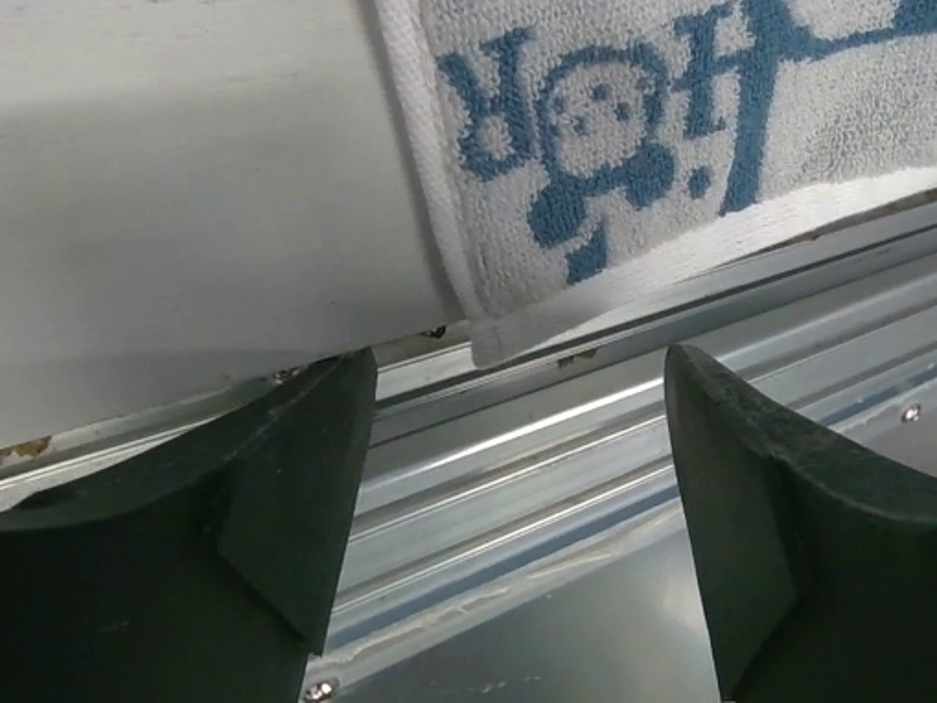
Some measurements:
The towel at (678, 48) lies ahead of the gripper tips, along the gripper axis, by 28 millimeters.
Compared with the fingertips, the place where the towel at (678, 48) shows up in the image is higher.
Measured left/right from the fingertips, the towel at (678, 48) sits 29 millimeters right.
